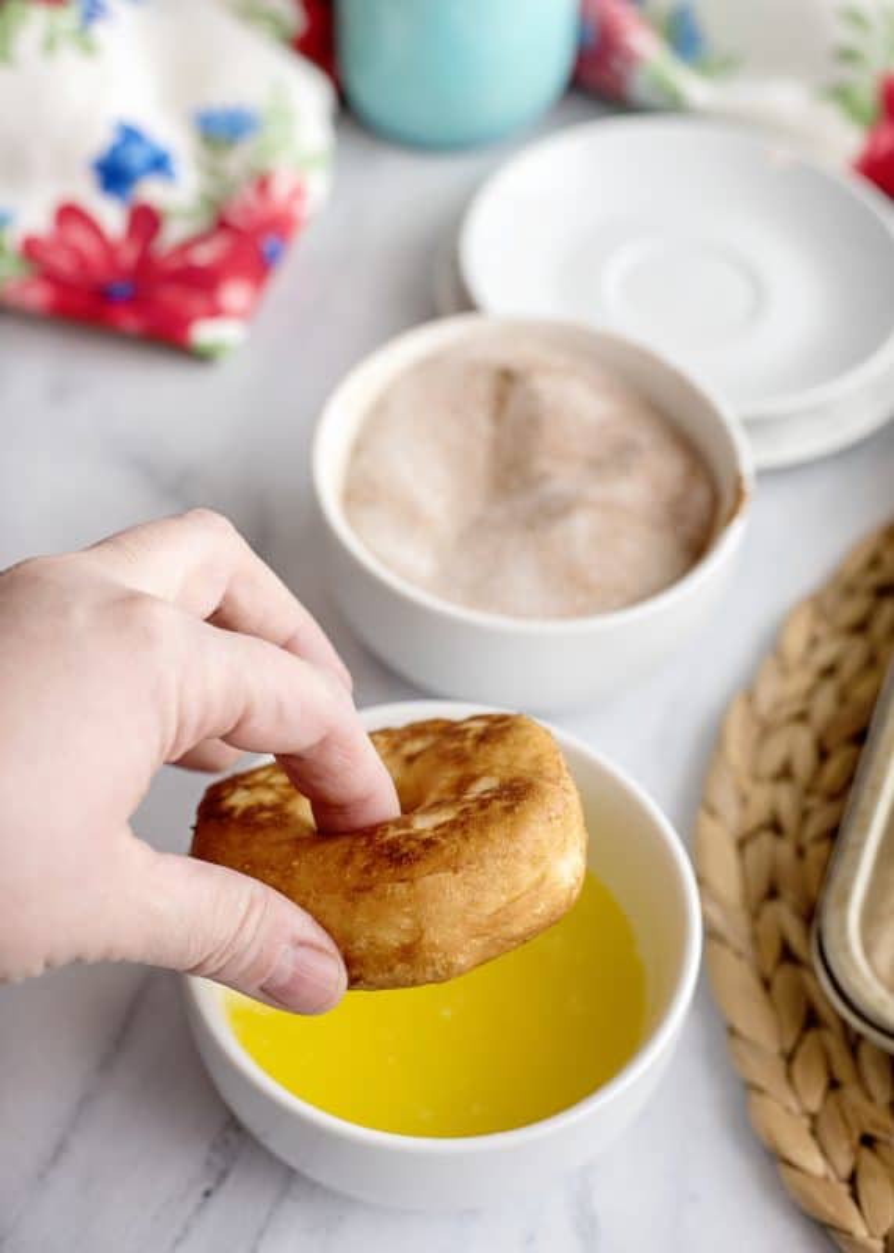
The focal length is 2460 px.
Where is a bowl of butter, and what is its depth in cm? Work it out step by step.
Pixel: (481, 1031)
Endpoints: (274, 1153), (697, 895)
Apparent span = √((697 - 274)² + (1153 - 895)²) = 495 px
Physical span ≈ 11.3 cm
Depth = focal length × physical span / apparent span = 2460 × 11.3 / 495 = 56.2 cm
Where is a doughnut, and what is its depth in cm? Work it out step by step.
Pixel: (425, 855)
Endpoints: (196, 855), (584, 834)
Apparent span = √((584 - 196)² + (855 - 834)²) = 389 px
Physical span ≈ 8.3 cm
Depth = focal length × physical span / apparent span = 2460 × 8.3 / 389 = 52.5 cm
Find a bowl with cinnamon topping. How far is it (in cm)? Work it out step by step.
Pixel: (526, 506)
Endpoints: (317, 487), (742, 528)
Apparent span = √((742 - 317)² + (528 - 487)²) = 427 px
Physical span ≈ 12.1 cm
Depth = focal length × physical span / apparent span = 2460 × 12.1 / 427 = 69.7 cm
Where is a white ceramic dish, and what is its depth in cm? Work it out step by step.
Pixel: (551, 1139)
Endpoints: (312, 1177), (688, 862)
Apparent span = √((688 - 312)² + (1177 - 862)²) = 491 px
Physical span ≈ 10.7 cm
Depth = focal length × physical span / apparent span = 2460 × 10.7 / 491 = 53.6 cm
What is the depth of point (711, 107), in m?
0.886
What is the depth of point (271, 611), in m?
0.558
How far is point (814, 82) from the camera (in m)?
0.884
